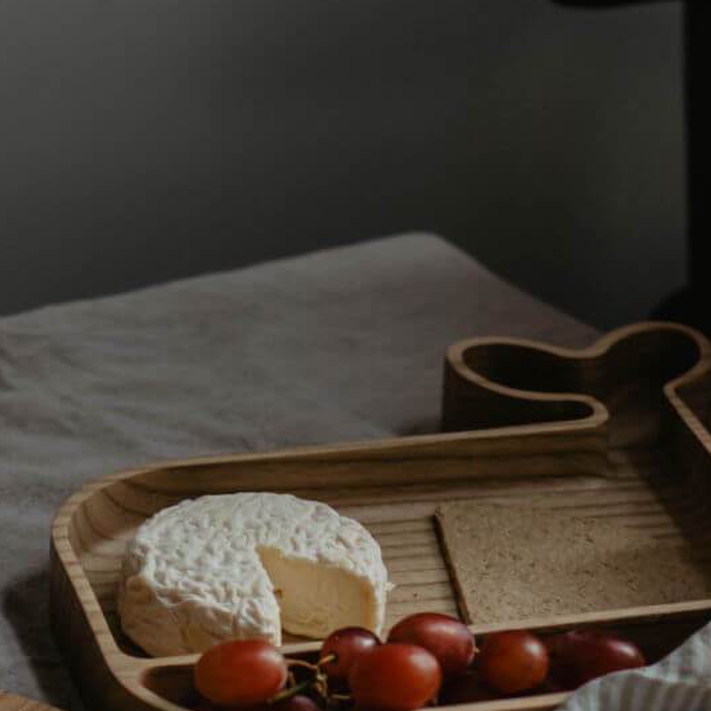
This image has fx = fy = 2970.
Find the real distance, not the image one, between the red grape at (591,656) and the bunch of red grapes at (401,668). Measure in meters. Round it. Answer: ~0.06 meters
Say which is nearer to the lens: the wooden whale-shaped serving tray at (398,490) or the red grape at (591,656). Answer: The red grape is nearer.
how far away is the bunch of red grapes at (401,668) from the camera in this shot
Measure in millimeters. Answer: Looks like 727 millimeters.
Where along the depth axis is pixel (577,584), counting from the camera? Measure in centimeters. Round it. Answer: Roughly 82 centimeters.
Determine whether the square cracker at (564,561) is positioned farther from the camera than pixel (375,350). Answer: No
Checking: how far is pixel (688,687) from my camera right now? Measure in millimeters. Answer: That's 734 millimeters.
